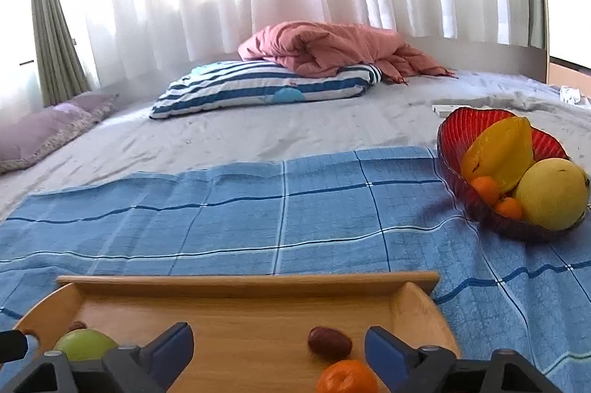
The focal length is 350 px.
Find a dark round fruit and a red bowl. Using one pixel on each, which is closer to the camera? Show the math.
Dark round fruit: at (326, 342), depth ~ 22.0 cm
Red bowl: at (462, 125), depth ~ 37.8 cm
Comparison: 22.0 < 37.8
Closer to the camera: dark round fruit
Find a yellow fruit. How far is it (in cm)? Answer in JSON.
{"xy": [501, 154], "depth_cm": 32.2}
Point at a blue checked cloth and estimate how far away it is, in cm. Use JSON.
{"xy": [573, 302], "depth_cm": 22.1}
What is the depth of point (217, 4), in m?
1.181
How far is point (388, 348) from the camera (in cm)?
10.8
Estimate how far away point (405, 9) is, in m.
1.117
